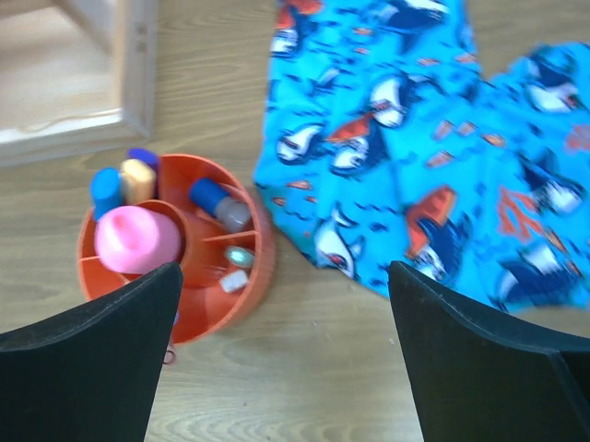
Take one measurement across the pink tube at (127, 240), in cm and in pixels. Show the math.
Physical size ≈ 5.2 cm
Edge pixels: (95, 240), (181, 240)
Size in the image = 181 - 95 = 86 px
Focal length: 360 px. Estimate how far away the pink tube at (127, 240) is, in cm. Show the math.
Depth = focal length * physical size / size in the image = 360 * 5.2 / 86 = 21.8 cm
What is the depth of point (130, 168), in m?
0.255
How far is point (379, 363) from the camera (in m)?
0.318
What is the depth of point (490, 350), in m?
0.071
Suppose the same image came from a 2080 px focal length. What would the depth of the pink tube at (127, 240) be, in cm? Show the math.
Depth = focal length * physical size / size in the image = 2080 * 5.2 / 86 = 125.8 cm
